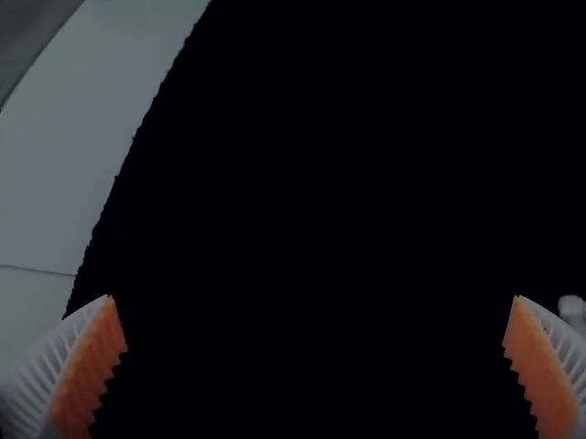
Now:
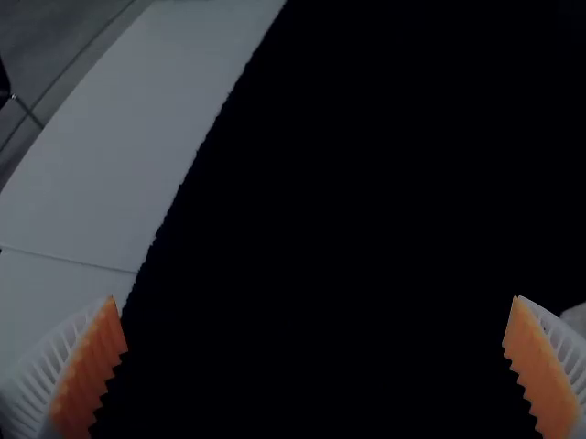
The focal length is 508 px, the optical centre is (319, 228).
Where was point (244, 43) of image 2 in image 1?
[190, 18]
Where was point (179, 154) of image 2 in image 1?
[120, 141]
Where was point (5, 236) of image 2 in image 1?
out of view
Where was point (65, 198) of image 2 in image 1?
[9, 200]
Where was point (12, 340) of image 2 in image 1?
out of view
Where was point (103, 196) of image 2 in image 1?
[45, 194]
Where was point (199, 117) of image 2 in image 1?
[140, 100]
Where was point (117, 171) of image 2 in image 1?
[59, 166]
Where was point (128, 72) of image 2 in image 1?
[73, 60]
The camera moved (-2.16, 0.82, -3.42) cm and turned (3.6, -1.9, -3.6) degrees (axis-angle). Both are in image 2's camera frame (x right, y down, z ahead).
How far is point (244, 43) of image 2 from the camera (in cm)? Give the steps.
Same point in image 1: (190, 18)
Lens distortion: too large to triangulate
Estimated depth ≈ 49.6 cm
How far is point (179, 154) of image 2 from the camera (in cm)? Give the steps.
Same point in image 1: (120, 141)
Lens distortion: too large to triangulate
Estimated depth ≈ 38.9 cm
